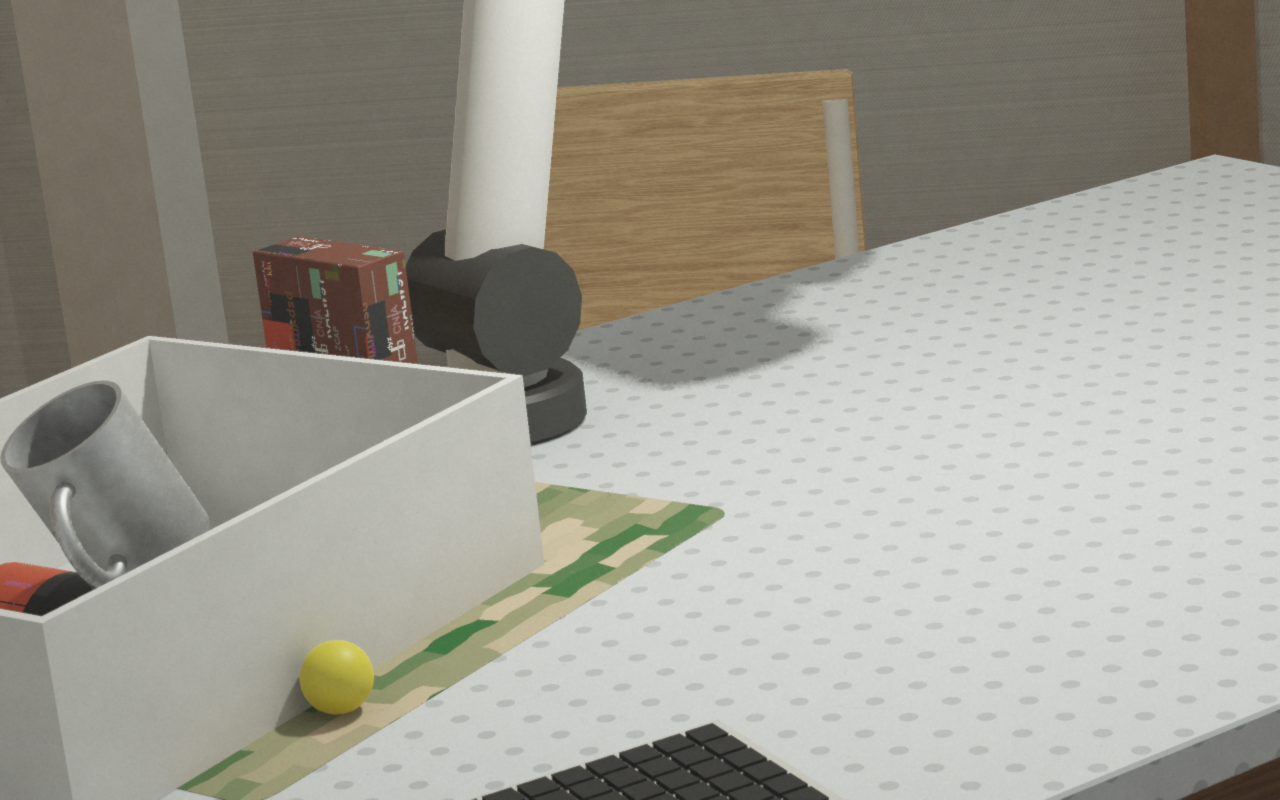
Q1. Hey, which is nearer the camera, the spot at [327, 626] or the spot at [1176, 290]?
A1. Going with the spot at [327, 626].

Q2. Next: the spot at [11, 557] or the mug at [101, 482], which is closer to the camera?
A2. the mug at [101, 482]

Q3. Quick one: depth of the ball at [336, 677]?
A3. The ball at [336, 677] sits about 1.55 meters away.

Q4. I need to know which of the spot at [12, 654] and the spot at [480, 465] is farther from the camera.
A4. The farther one is the spot at [480, 465].

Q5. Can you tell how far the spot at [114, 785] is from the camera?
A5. 1.46 meters.

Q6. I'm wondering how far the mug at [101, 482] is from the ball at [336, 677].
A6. ~0.16 meters

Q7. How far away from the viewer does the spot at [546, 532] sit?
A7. I'd say 1.81 meters.

